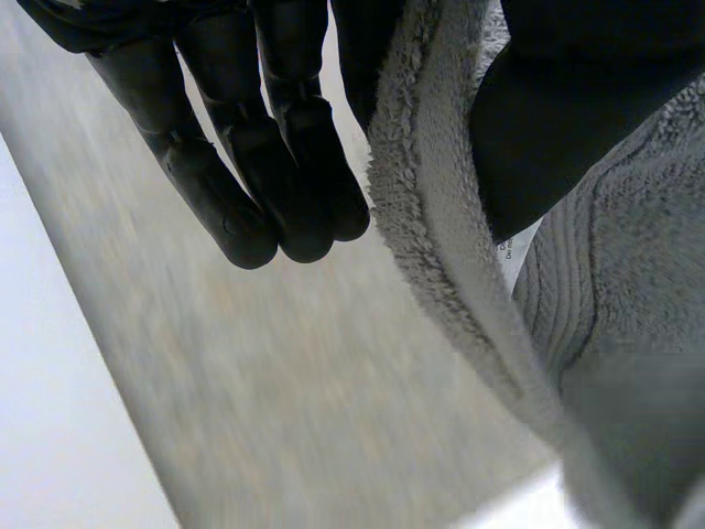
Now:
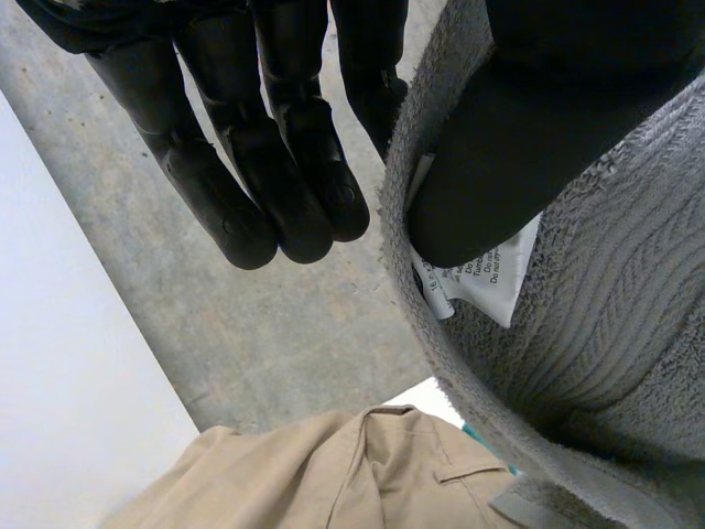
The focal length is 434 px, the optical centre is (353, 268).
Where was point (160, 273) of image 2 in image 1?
[178, 399]
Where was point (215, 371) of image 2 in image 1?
[231, 512]
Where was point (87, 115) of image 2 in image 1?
[117, 237]
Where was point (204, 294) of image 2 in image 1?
[223, 422]
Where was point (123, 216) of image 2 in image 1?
[145, 338]
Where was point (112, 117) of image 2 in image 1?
[142, 239]
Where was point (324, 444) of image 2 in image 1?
out of view
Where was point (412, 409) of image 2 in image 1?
out of view
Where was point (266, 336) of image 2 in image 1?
[289, 470]
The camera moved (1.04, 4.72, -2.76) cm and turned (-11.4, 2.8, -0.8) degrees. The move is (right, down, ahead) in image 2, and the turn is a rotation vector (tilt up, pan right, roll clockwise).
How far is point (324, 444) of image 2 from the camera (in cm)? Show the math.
In image 1: out of view, so can't triangulate
Estimated depth ≈ 34.8 cm
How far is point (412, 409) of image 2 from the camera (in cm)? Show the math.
In image 1: out of view, so can't triangulate
Estimated depth ≈ 36.9 cm
